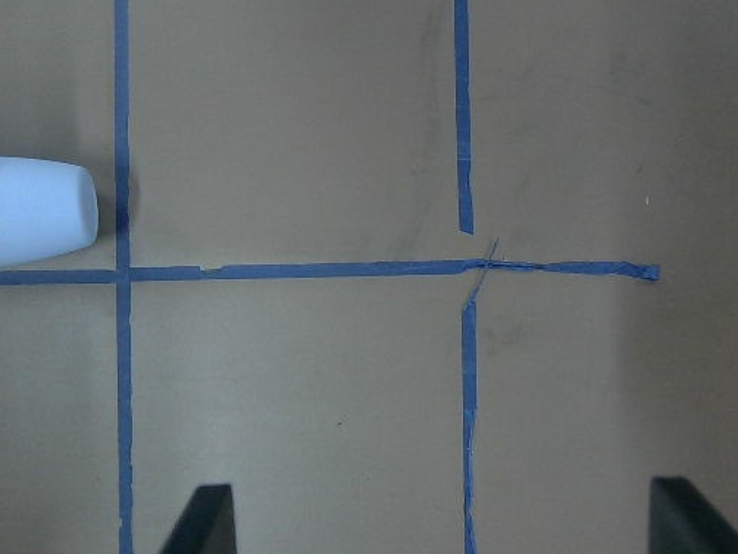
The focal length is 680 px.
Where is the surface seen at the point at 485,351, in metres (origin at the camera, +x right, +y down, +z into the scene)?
(0.082, 0.053, 0.483)

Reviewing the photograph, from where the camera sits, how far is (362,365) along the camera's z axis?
0.485 meters

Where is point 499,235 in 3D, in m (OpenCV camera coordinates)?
(0.092, -0.029, 0.480)

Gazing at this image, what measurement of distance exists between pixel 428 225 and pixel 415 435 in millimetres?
149

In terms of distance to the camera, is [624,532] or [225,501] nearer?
[225,501]

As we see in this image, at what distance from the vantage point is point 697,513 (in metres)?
0.127

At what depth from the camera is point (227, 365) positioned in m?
0.488

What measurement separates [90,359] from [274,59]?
0.249m

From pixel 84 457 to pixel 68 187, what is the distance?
0.634 ft

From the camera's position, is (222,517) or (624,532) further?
(624,532)

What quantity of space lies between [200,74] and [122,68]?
0.055 m

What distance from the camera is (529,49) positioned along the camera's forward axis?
47.5cm

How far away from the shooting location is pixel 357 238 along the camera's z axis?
0.482 meters

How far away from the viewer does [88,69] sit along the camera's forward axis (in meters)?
0.483

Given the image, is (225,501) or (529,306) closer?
(225,501)

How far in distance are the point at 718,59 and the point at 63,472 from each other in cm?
54.8

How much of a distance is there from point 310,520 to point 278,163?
0.253 meters

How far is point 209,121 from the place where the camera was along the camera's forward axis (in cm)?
48.2

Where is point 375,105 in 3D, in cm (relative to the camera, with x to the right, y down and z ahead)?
(0.5, -12.2, 47.9)

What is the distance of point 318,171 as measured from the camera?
48.1cm

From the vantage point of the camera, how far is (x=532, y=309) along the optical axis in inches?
18.93
